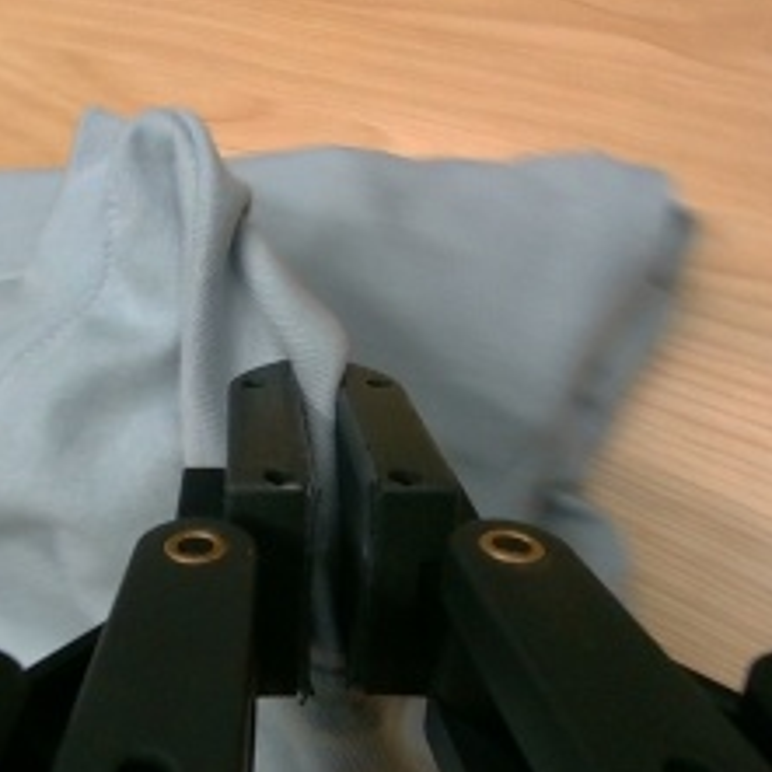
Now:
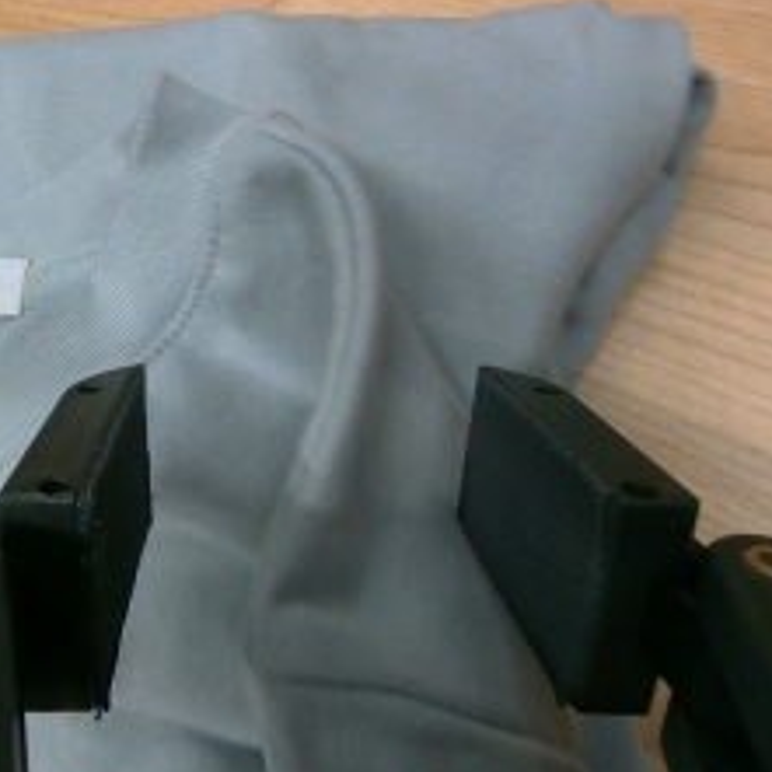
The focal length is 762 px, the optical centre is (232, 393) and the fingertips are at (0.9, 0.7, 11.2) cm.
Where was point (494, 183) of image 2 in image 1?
[515, 285]
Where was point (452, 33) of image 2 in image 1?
[489, 171]
